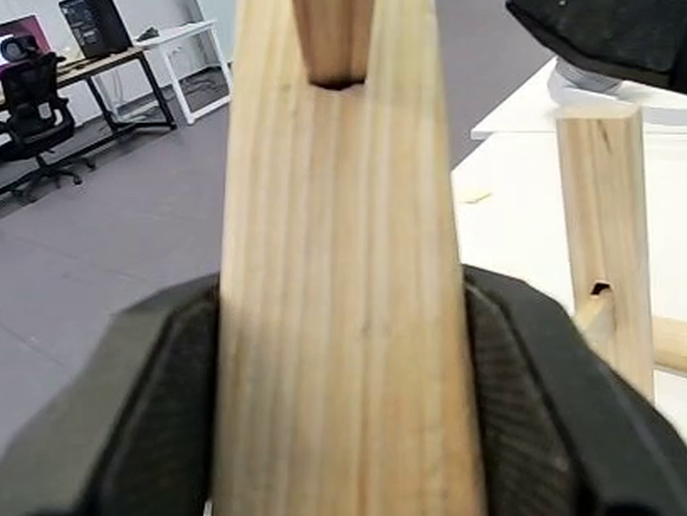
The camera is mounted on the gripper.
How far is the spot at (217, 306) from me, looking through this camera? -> Around 3.3 inches
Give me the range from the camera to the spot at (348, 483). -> Around 2.9 inches
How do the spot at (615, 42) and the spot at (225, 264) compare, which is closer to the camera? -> The spot at (225, 264)
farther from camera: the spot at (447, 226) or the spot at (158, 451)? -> The spot at (447, 226)
